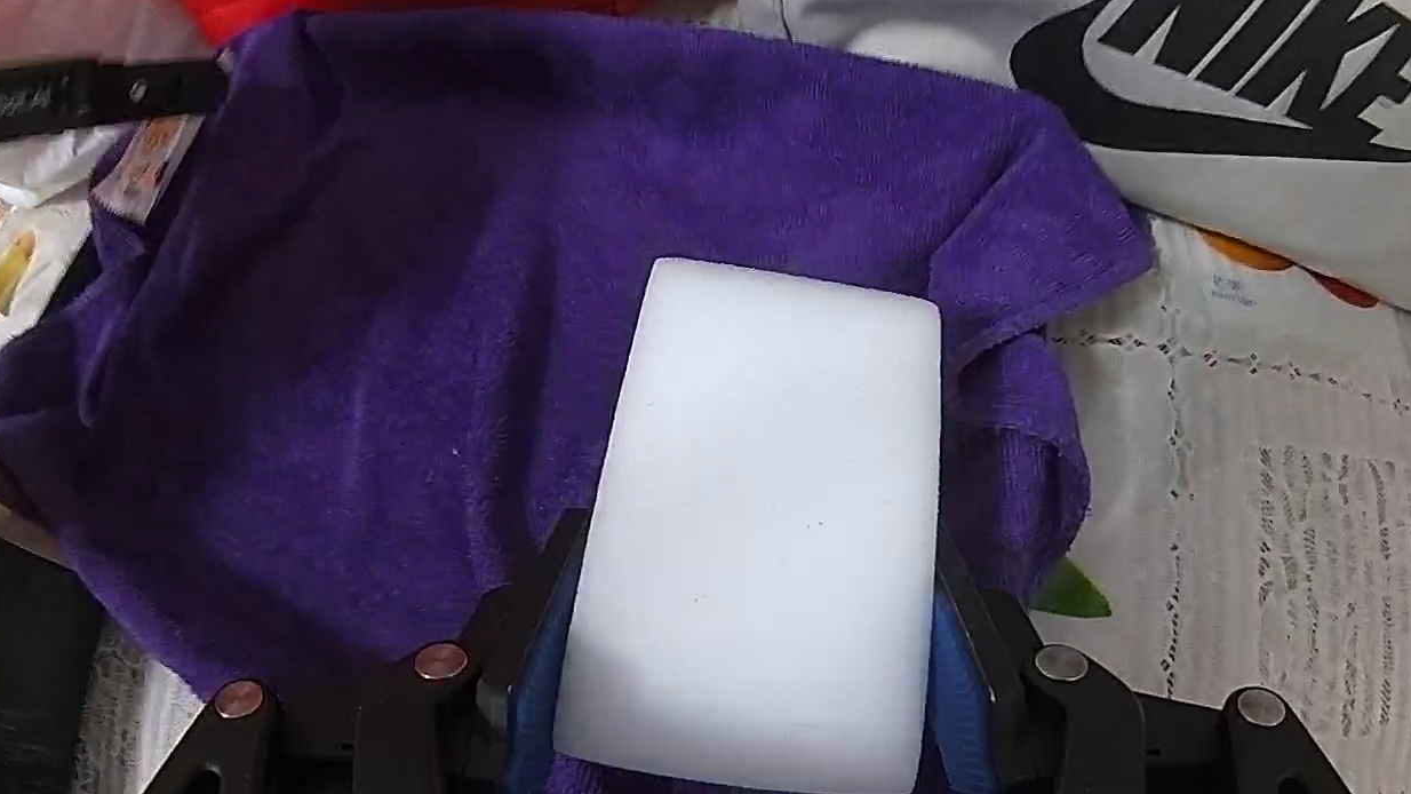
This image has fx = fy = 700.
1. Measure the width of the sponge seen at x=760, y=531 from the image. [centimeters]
5.1 centimeters
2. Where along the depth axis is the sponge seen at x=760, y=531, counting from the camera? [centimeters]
9.8 centimeters
